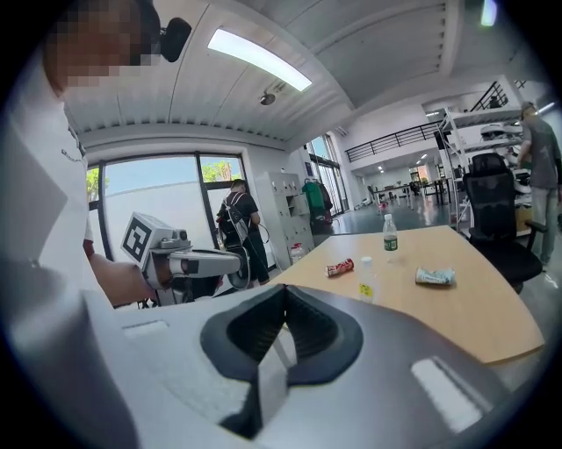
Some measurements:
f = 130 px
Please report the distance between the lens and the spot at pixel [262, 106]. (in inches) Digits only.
66.2
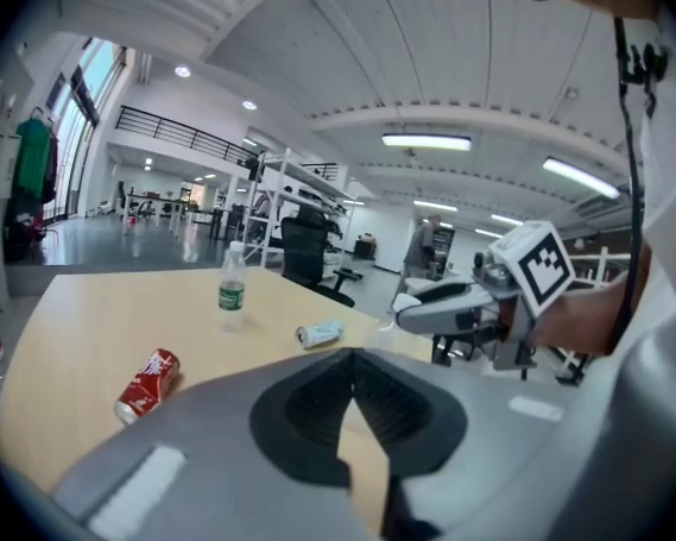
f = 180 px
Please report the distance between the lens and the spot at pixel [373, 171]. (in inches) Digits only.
143.1
